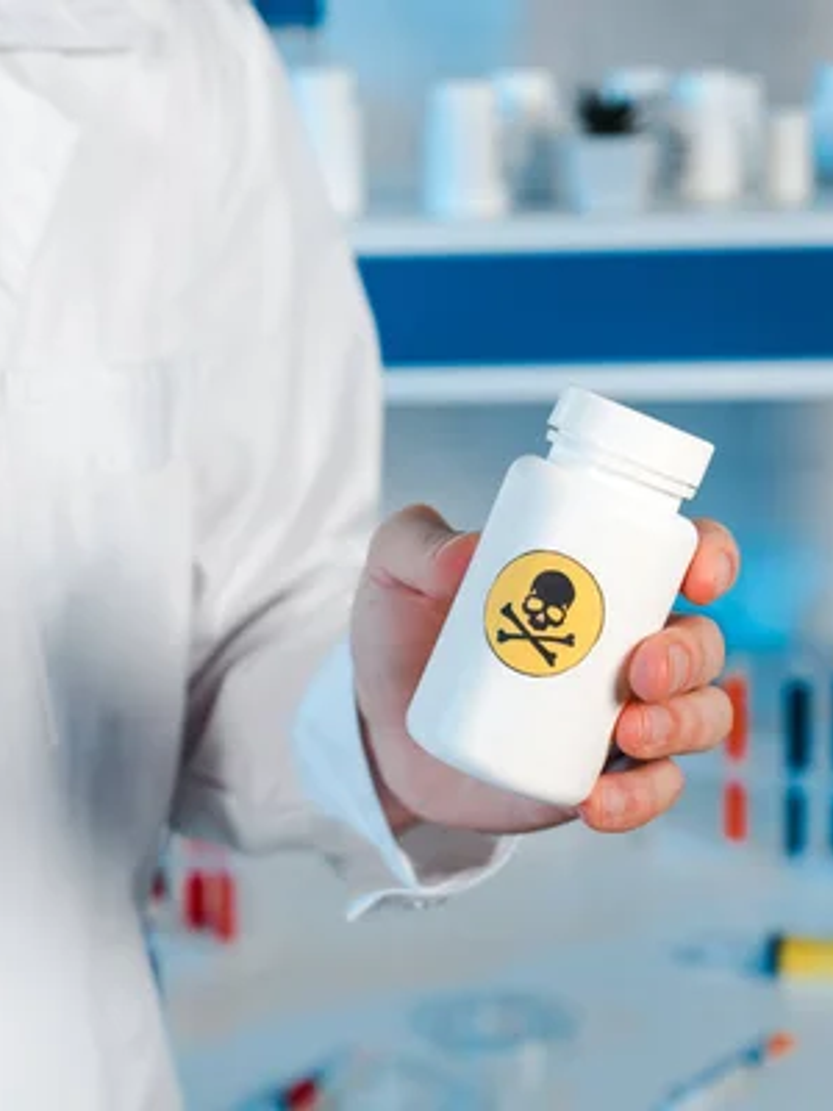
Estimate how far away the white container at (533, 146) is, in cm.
193.8
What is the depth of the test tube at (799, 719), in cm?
196.2
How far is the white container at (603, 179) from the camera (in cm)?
181.1
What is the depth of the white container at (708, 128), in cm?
186.3
